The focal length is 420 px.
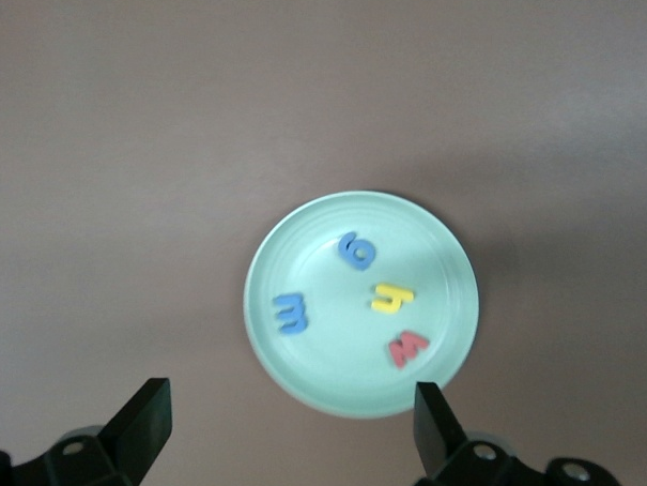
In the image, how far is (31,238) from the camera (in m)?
0.405

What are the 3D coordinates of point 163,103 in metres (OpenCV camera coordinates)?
(-0.145, -0.126, 0.372)

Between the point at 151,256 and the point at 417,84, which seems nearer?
the point at 417,84

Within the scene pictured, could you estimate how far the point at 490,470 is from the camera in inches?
3.84

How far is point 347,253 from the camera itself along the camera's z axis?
36.4cm

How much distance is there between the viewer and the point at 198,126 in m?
0.372

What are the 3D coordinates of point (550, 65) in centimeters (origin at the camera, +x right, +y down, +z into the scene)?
(18.4, -14.3, 33.5)

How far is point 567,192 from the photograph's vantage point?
0.348m

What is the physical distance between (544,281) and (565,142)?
0.385 ft

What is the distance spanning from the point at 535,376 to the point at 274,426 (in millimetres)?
251

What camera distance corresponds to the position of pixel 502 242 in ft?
1.179

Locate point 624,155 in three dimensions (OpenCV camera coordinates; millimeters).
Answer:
(246, -71, 339)

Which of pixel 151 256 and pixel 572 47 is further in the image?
pixel 151 256

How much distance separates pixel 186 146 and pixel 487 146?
0.264 meters

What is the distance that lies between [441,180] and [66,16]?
1.201 feet

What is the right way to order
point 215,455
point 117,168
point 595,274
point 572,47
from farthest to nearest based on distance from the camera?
point 215,455, point 117,168, point 595,274, point 572,47

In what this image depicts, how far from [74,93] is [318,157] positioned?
0.236 meters

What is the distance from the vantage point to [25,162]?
0.394 m

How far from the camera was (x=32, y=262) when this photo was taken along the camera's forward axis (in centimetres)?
40.9

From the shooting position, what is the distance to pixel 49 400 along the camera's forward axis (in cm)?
43.0

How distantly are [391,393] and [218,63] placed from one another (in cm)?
33.1

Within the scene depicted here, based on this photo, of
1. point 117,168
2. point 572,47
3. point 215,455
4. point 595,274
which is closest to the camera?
point 572,47

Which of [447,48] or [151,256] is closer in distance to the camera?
[447,48]
